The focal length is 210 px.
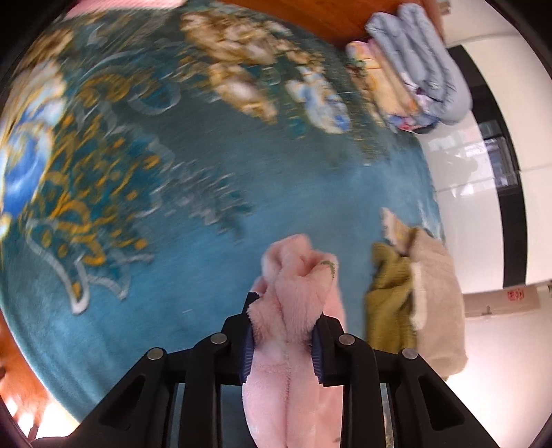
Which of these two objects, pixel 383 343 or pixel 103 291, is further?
pixel 383 343

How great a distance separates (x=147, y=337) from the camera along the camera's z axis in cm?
13.5

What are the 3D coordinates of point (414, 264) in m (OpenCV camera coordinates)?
(0.304, 0.048, 0.403)

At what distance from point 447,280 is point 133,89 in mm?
683

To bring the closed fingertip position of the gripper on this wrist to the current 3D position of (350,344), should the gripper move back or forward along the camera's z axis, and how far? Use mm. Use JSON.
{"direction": "back", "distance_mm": 58}

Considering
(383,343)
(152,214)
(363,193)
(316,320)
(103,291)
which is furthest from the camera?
(363,193)

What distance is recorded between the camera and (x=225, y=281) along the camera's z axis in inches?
7.50

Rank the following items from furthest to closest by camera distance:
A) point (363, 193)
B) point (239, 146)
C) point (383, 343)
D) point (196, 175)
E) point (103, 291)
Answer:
point (363, 193) → point (383, 343) → point (239, 146) → point (196, 175) → point (103, 291)

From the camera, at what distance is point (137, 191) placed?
14.7cm

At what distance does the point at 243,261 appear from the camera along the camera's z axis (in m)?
0.207

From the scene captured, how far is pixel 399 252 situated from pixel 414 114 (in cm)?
59.7

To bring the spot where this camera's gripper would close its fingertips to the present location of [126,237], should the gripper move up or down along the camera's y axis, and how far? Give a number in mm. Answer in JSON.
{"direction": "up", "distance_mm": 38}

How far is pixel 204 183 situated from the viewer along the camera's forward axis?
19.2 centimetres

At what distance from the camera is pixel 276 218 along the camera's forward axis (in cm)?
24.4

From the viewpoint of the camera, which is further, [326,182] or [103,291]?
[326,182]

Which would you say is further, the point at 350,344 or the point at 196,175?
the point at 196,175

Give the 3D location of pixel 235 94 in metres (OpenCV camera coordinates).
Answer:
(-0.059, -0.204, 0.235)

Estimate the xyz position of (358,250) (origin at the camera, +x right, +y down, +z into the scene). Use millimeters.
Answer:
(139, 13, 352)

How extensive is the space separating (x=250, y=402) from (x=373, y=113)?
0.806 m

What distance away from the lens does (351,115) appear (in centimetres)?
45.2

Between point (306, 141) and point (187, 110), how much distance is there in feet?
0.632

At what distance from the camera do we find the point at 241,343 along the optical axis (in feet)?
0.254

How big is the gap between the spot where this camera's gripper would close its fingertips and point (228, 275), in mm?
79

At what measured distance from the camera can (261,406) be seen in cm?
10.1

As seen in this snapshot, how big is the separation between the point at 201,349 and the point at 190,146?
19.0 cm

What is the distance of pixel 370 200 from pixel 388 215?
6.9 cm

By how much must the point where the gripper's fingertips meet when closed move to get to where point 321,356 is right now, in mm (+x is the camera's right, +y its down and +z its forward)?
(17, 9, -59)
